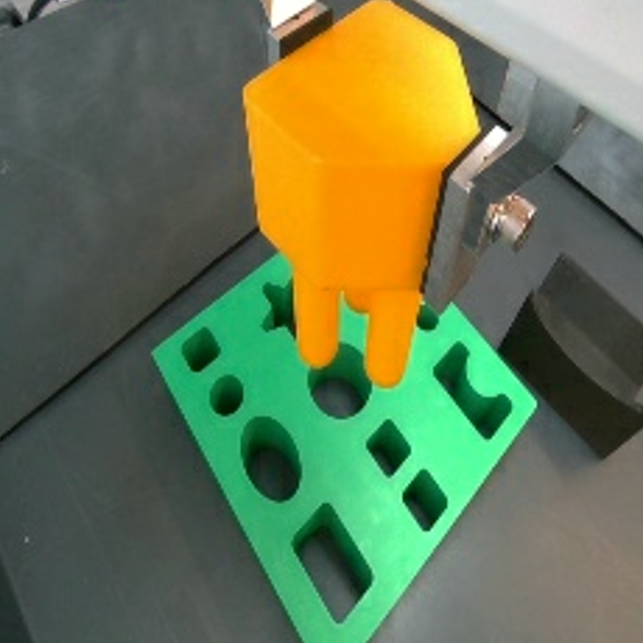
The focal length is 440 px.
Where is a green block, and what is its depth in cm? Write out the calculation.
Location: (325, 468)
Opposite edges: (236, 515), (474, 330)
Apparent span = √((474 − 236)² + (515 − 330)²) = 301 px
Actual span ≈ 22.7 cm
Depth = focal length × actual span ÷ apparent span = 440 × 22.7 ÷ 301 = 33.2 cm
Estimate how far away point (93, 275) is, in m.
0.390
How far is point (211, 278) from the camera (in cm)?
44.8
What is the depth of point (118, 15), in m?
0.374
